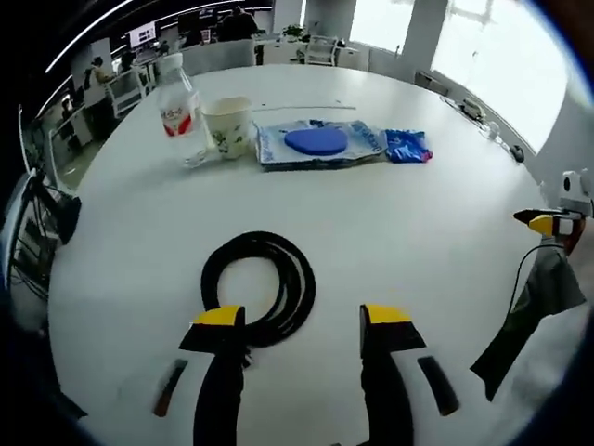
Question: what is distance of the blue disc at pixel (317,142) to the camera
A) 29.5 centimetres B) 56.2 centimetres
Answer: A)

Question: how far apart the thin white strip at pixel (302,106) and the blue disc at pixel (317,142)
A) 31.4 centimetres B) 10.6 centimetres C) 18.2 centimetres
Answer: C)

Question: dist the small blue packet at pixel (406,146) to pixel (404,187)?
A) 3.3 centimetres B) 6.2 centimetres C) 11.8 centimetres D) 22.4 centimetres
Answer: C)

